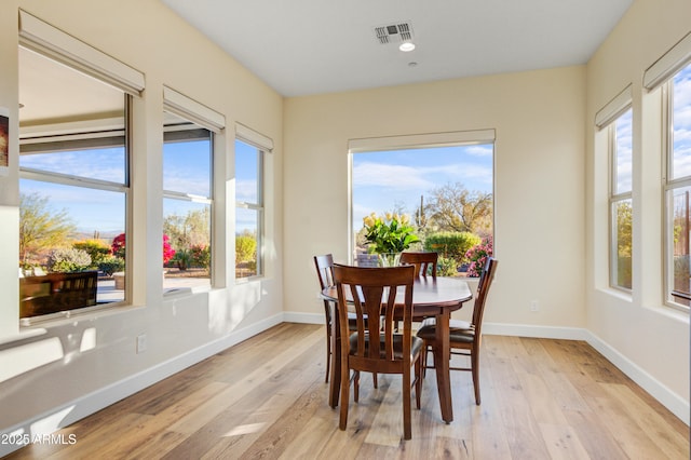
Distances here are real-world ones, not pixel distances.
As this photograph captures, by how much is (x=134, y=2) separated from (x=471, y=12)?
2556mm

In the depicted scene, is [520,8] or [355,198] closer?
[520,8]

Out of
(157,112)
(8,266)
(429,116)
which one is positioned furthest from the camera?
(429,116)

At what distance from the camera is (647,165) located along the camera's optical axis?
2.95 meters

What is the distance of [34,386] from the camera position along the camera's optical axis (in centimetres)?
216

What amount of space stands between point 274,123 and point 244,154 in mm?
730

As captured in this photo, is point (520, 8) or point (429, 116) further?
point (429, 116)

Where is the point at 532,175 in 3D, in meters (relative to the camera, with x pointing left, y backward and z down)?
(-2.06, -4.38, -0.60)

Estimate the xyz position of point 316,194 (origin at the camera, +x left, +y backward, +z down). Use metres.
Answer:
(0.37, -5.12, -0.45)

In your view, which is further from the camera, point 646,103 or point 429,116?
point 429,116

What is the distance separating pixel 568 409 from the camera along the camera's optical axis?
8.36 feet

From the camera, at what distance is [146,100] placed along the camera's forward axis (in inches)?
116

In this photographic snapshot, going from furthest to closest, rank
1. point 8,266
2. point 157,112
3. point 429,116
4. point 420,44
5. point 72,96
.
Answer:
point 429,116 > point 420,44 > point 157,112 > point 72,96 > point 8,266

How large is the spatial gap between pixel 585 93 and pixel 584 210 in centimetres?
124

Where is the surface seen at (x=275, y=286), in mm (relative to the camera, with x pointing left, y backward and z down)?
(871, -4977, 709)

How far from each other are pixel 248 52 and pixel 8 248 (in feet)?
9.08

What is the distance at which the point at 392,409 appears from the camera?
255 centimetres

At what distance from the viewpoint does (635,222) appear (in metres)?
3.08

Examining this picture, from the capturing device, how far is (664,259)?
2900 mm

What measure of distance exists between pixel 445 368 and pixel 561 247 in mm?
2684

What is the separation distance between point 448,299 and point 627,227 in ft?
7.30

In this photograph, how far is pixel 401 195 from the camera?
194 inches

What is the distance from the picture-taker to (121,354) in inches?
106
